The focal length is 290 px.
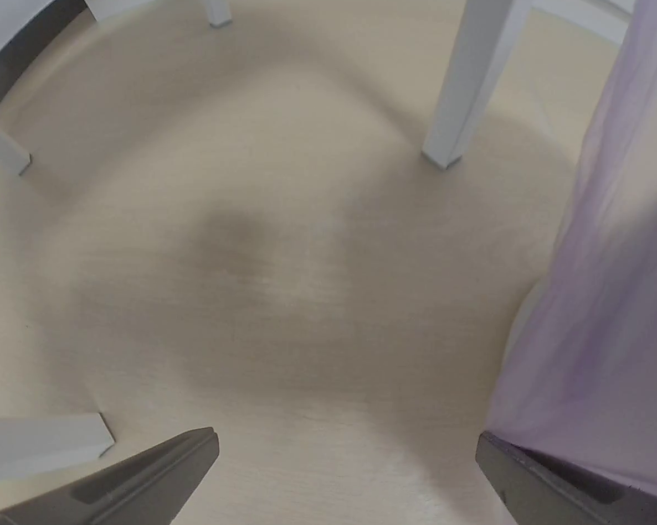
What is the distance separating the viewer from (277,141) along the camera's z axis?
0.23 metres

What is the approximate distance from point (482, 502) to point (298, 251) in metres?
0.20

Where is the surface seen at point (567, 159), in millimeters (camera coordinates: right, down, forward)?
(227, -107, 218)

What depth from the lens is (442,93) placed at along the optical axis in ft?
0.54

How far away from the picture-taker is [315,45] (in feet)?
0.94

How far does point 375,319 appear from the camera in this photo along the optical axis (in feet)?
0.56

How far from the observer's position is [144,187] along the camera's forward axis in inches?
8.71

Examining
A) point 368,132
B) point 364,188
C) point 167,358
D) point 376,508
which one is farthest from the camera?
point 368,132

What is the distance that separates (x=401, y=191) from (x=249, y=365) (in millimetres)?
158

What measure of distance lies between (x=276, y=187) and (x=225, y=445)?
17.7 centimetres

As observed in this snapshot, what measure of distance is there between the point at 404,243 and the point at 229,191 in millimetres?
133

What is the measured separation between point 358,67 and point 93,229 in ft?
0.96

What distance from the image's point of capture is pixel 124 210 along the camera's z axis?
0.702 feet

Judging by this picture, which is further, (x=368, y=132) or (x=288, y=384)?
(x=368, y=132)

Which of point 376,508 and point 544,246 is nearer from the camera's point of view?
point 376,508

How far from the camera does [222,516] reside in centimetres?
12.9

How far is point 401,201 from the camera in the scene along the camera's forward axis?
0.660 feet

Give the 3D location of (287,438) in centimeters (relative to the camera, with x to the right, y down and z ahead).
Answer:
(-2.5, 10.1, 14.6)

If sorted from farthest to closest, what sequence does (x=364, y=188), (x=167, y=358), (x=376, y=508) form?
(x=364, y=188), (x=167, y=358), (x=376, y=508)

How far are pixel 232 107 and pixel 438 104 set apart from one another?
183 millimetres

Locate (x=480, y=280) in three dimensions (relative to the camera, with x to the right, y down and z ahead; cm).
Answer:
(10.1, 1.0, 17.7)

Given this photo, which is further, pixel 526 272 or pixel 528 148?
pixel 528 148

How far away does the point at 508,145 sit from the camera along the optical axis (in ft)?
0.73
